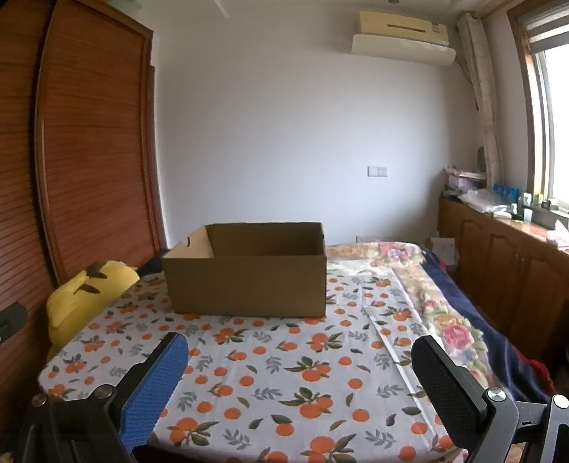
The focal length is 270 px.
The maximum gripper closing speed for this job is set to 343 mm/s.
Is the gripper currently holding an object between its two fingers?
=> No, it is not.
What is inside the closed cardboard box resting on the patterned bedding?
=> The cardboard box is not closed; its top is open.
Is point <371, 106> more remote from the camera than point <206, 391>? Answer yes or no.
=> Yes
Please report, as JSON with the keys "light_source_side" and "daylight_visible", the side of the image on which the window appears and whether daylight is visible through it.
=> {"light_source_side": "right", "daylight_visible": true}
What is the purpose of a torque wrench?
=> A torque wrench is used to tighten a fastener to a specified torque.
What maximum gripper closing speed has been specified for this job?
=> 343 mm/s
For point <225, 316> and point <315, 190>, whose distance to the camera is larger?
=> Between point <225, 316> and point <315, 190>, the one lying at greater depth is point <315, 190>.
Tell me whether the cloth at <285, 383> is closer to the camera than the box at <248, 270>. Answer yes or no.
=> Yes
Which of point <359, 136> and point <333, 461> is at the greater distance from the camera?
=> From the camera's viewpoint, the farther of point <359, 136> and point <333, 461> is point <359, 136>.
